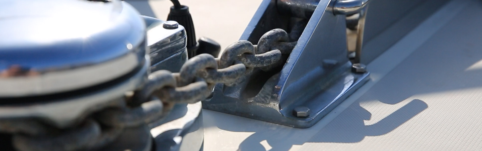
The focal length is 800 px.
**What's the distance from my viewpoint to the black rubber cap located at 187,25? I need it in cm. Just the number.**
80.0

